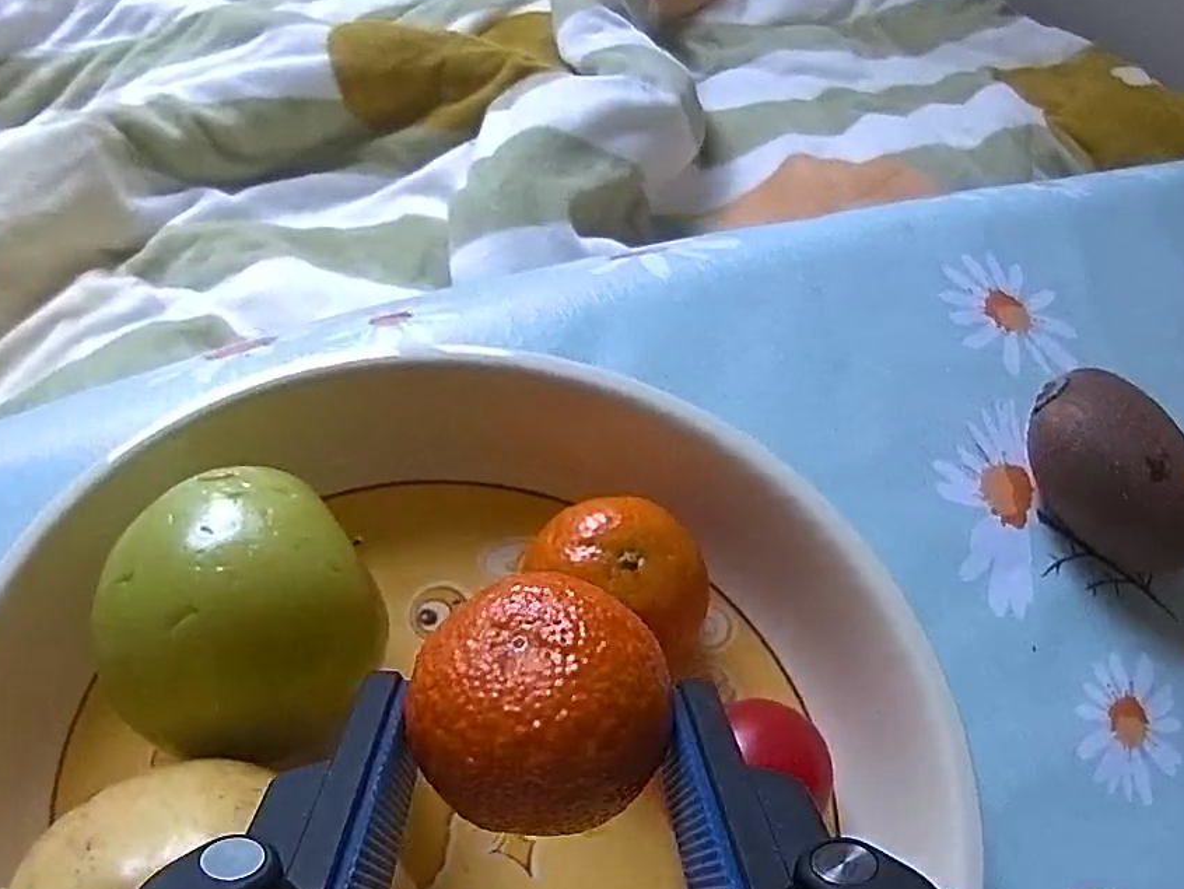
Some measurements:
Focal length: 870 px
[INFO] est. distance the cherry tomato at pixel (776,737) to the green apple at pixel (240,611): 10 cm
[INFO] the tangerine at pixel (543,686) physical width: 3 cm
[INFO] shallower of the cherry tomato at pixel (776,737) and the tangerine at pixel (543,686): The tangerine
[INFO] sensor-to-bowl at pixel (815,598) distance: 17 cm
